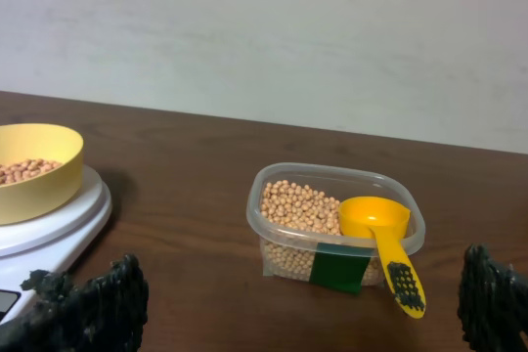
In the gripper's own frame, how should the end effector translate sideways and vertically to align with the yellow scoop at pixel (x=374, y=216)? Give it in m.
Right by 0.074 meters, down by 0.094 meters
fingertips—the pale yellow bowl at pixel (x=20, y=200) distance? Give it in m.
Approx. 0.271 meters
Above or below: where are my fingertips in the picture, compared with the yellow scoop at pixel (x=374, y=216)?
Below
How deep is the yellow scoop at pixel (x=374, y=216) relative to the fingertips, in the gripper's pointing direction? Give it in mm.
Approx. 192 millimeters
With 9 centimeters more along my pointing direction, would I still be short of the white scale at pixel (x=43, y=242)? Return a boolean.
True
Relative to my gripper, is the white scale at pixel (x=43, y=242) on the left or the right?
Left
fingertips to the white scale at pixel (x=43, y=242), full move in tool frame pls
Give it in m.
Left by 0.215 meters, down by 0.092 meters, forward by 0.145 meters
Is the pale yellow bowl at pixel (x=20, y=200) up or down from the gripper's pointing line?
Down
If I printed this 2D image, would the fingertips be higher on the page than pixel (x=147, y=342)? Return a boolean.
True
